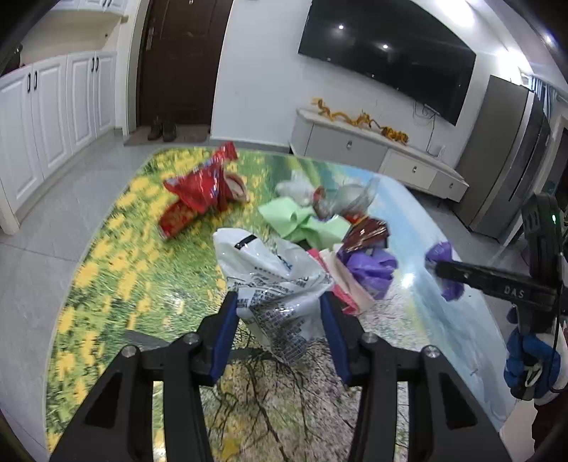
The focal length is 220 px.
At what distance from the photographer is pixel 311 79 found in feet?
3.983

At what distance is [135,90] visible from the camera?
4.655 ft

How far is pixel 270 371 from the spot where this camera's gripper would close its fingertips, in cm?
6.8

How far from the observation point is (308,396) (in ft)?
0.437

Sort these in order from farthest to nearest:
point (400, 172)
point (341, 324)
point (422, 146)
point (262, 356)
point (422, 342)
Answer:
1. point (422, 146)
2. point (400, 172)
3. point (422, 342)
4. point (262, 356)
5. point (341, 324)

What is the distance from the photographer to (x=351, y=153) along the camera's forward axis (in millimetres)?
1342

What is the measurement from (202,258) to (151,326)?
3.39 inches

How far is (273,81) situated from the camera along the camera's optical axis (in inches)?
48.05

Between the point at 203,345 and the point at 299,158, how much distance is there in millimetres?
436

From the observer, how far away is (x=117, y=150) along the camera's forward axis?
1310mm

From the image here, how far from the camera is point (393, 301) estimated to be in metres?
0.217

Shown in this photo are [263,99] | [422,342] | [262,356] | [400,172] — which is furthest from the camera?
[400,172]

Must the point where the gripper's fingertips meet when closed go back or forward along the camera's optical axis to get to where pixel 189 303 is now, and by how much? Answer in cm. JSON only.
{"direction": "forward", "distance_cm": 4.1}

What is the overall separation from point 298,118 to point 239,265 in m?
1.478

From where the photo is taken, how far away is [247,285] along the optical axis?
126mm

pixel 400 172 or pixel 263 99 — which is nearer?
pixel 263 99

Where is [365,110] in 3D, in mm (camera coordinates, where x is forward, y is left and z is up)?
(1377, -651, 993)

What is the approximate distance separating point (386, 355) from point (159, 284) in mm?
188

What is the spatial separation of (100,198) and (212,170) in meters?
1.178

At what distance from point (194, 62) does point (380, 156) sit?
1847 millimetres

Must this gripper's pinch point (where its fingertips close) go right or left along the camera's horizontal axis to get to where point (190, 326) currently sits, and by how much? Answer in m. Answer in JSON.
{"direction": "left", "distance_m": 0.073}

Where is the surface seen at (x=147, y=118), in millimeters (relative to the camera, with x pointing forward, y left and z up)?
(1709, 1409, 1272)

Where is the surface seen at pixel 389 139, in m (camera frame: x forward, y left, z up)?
(1.383, -0.824, 0.757)

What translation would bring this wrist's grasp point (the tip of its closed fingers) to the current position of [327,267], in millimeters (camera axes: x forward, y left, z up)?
(56, -41, 10)

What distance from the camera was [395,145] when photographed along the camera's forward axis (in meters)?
1.323

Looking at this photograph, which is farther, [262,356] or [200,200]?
[200,200]

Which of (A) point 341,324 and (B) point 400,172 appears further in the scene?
(B) point 400,172
